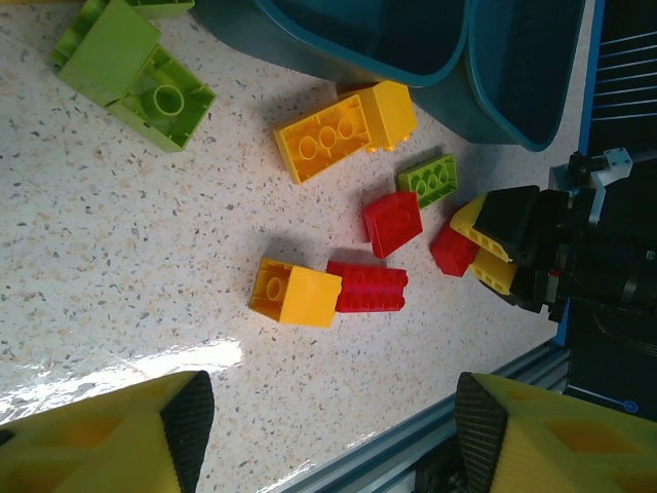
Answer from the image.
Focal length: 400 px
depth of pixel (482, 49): 36 centimetres
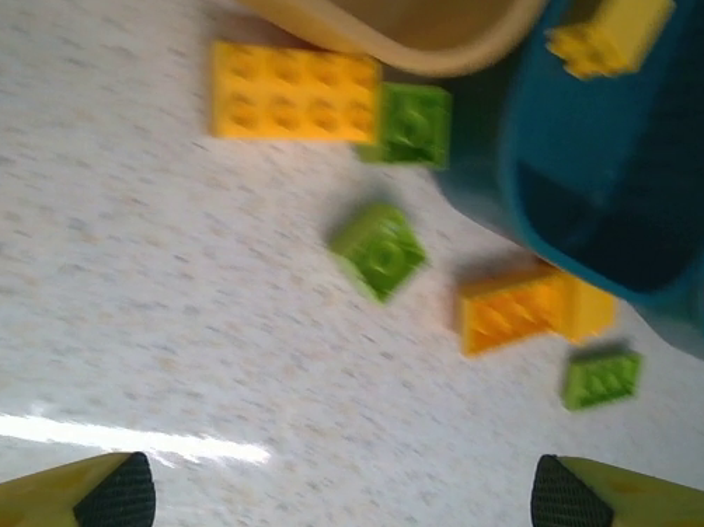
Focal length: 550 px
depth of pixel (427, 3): 22 centimetres
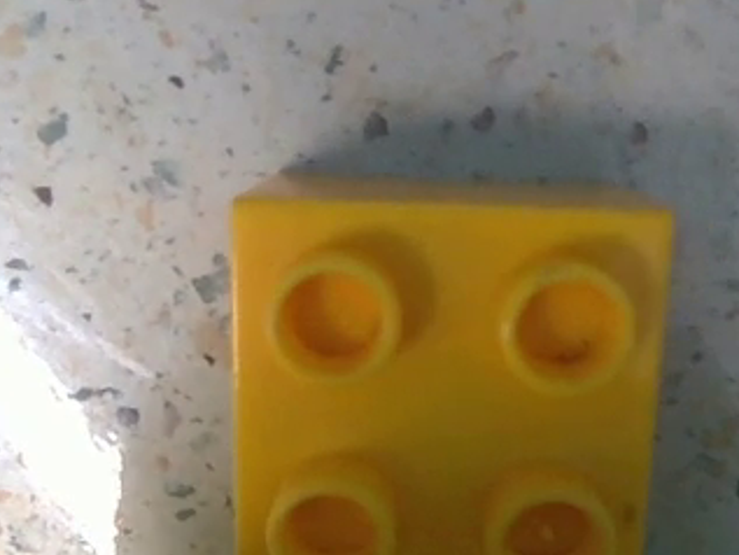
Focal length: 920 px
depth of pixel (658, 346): 7 centimetres
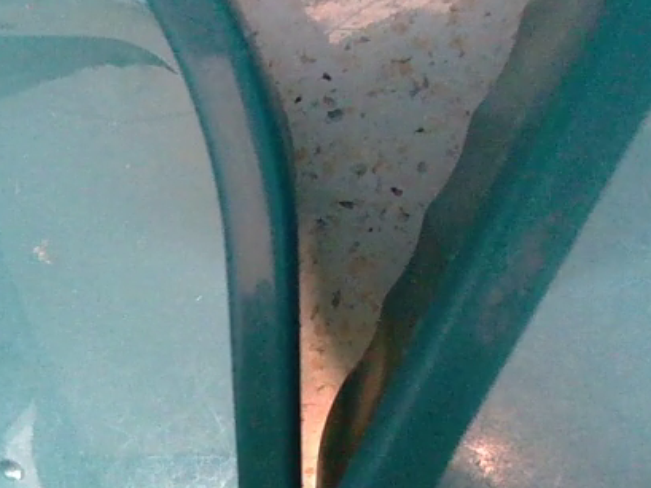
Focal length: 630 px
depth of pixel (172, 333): 12 centimetres
